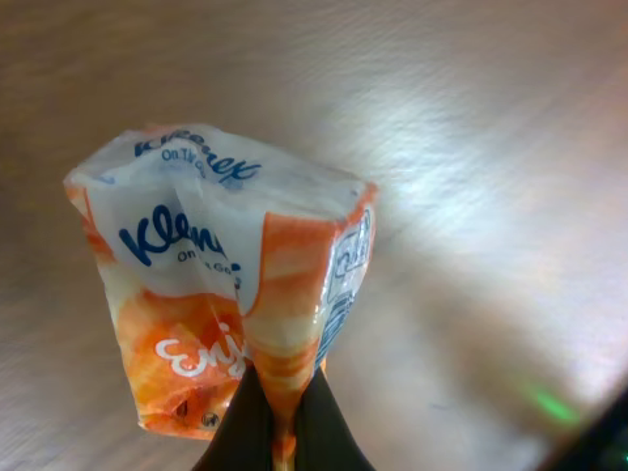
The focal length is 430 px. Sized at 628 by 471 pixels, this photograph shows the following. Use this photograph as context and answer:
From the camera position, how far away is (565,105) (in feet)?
0.710

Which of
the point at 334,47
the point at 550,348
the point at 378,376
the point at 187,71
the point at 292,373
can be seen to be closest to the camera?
the point at 292,373

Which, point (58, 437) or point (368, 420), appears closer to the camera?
point (58, 437)

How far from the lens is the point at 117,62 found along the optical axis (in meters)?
0.115

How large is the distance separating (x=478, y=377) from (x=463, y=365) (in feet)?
0.070

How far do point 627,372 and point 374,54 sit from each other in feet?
1.258

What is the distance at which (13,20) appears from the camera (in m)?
0.101

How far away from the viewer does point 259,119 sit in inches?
5.56

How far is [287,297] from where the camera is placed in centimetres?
7.1

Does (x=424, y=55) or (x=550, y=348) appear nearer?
(x=424, y=55)

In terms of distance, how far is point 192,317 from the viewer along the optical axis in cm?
9.3

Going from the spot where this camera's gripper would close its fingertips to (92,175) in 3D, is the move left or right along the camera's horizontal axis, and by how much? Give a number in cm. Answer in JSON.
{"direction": "left", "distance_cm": 3.5}

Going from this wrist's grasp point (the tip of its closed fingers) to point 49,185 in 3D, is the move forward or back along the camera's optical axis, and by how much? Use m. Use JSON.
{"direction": "forward", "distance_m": 0.022}

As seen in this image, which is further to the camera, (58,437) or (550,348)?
(550,348)

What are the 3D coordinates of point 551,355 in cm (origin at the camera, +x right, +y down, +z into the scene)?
(16.4, 8.3, 30.3)

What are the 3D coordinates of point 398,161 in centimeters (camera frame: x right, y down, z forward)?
(3.4, -3.0, 17.6)

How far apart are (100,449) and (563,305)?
27.9cm

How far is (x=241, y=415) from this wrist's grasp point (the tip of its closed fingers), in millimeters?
27

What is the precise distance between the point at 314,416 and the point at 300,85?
0.362 ft

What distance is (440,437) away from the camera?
268 millimetres

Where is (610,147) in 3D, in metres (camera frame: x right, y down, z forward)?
(0.167, -0.050, 0.249)

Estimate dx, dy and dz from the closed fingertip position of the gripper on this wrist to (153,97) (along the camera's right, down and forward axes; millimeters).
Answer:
(-41, -75, 28)

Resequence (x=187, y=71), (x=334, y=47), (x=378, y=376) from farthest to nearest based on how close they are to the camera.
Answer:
(x=378, y=376)
(x=334, y=47)
(x=187, y=71)

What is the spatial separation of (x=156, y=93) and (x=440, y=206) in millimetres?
131

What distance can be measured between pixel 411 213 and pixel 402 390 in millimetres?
102

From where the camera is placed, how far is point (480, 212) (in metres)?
0.212

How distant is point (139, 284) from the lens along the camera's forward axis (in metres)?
0.089
